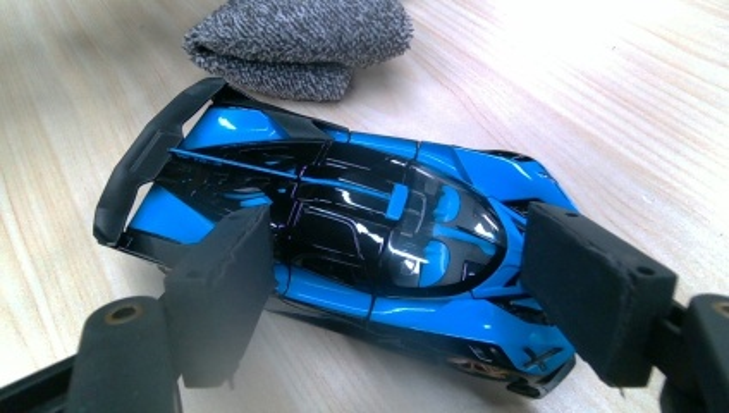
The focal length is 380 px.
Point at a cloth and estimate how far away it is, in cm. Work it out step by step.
Location: (296, 43)
Endpoints: (186, 50), (404, 50)
Size in the image = 404 - 186 = 218 px
Physical size ≈ 9.1 cm
Distance from the camera = focal length × physical size / size in the image = 380 × 9.1 / 218 = 15.9 cm
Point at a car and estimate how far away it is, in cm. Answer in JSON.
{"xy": [361, 233], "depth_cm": 10.0}
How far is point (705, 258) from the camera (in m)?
0.12
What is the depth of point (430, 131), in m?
0.16
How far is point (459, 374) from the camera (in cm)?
11.1
